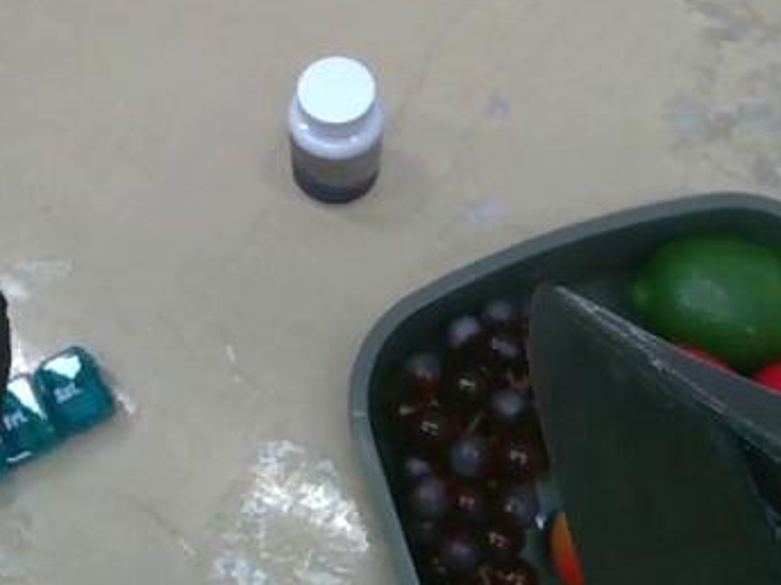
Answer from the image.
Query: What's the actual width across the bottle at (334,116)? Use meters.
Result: 0.047 m
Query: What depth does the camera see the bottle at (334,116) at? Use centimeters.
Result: 43.5 cm
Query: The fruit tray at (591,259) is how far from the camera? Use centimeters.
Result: 44.5 cm
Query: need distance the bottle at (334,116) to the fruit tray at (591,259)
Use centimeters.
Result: 14.7 cm
